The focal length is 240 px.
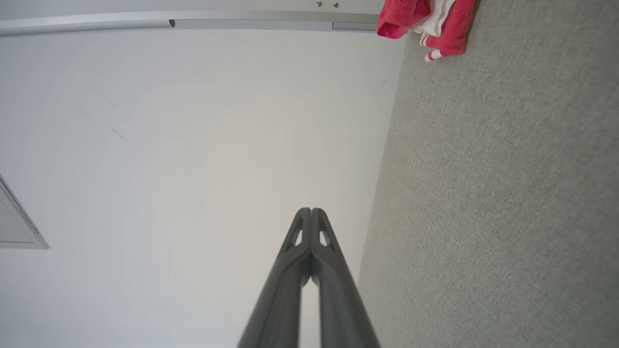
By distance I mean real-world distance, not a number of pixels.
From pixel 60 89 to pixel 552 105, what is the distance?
737 millimetres

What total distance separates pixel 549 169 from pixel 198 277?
80.3cm

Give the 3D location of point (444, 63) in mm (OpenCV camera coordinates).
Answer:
(123, -101, 213)

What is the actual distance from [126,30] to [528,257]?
0.65 metres

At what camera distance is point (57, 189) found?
1.821ft

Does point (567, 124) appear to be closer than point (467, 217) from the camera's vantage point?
Yes

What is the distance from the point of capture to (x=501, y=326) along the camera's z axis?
14.7cm

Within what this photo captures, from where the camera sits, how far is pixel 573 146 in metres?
0.11

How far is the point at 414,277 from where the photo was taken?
0.26 meters

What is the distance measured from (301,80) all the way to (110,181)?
1.664ft

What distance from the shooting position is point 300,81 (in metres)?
0.52

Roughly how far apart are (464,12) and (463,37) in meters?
0.02

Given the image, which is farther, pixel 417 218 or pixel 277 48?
pixel 277 48

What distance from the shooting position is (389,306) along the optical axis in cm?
33.1

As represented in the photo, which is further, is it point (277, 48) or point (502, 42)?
point (277, 48)

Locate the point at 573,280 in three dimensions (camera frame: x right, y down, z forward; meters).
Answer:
(0.127, 0.050, 0.107)

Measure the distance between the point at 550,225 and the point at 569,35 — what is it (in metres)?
0.10

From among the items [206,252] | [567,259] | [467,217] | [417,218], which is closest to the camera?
[567,259]

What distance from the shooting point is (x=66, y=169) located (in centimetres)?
53.2

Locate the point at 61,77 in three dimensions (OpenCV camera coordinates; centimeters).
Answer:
(-50.0, -19.8, 45.4)

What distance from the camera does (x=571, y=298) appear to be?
0.354 feet

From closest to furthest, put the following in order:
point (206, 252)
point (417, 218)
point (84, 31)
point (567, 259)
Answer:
point (567, 259), point (417, 218), point (84, 31), point (206, 252)

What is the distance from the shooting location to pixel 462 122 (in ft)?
0.62
